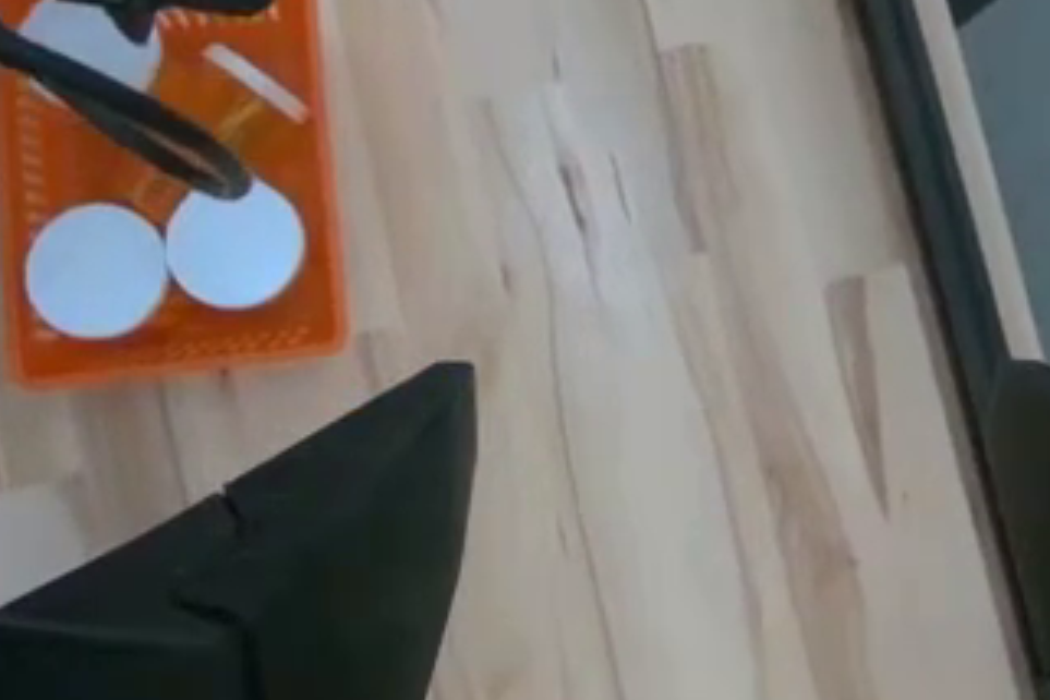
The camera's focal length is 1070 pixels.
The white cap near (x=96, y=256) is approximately 4.5 cm in width.
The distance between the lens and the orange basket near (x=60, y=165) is 39.9 cm.
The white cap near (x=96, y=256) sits 35.7 cm from the camera.
